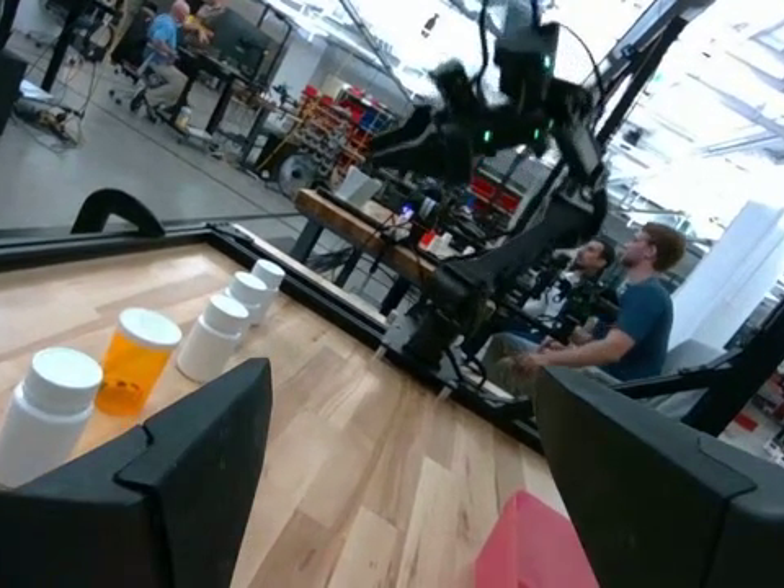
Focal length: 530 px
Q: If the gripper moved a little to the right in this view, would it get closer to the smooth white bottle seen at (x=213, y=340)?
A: no
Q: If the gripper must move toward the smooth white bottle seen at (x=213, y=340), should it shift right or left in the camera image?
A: left
